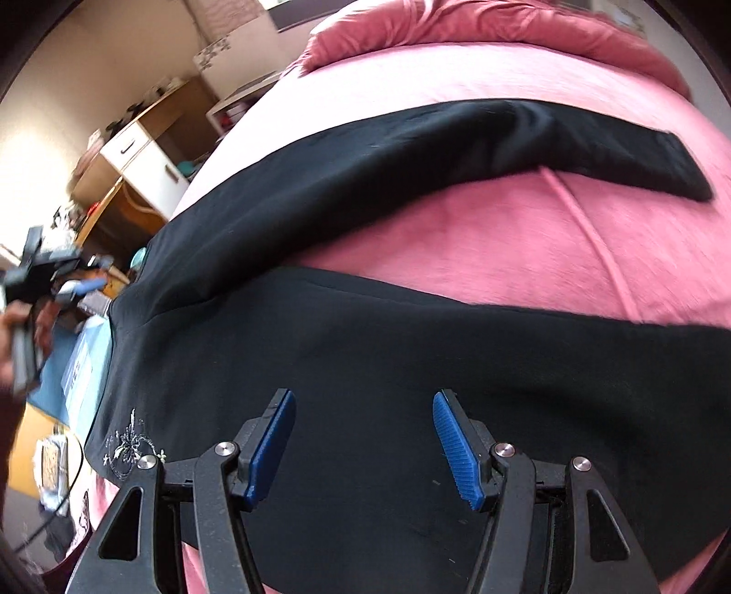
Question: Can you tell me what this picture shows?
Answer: A black garment is spread out on a pink bed in front of a gripper with blue pads, with a cluttered desk area and a hand holding another device at the left.

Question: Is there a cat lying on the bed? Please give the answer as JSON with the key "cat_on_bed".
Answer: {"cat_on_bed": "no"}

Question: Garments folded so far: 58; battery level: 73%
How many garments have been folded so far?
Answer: 58 garments

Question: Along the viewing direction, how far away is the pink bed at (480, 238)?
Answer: around 192 mm

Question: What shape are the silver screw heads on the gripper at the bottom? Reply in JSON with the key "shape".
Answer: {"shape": "round"}

